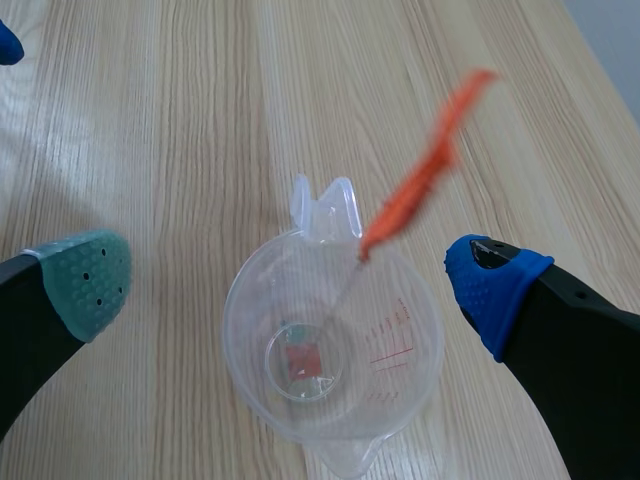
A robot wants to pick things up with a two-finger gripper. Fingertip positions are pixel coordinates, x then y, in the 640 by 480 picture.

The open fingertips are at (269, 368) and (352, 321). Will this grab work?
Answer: No

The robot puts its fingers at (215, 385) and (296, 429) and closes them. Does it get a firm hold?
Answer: No

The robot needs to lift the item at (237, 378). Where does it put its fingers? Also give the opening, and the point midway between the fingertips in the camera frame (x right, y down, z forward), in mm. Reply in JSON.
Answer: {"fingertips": [[219, 419], [271, 378]], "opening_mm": 27, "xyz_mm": [-35, 70, 171]}

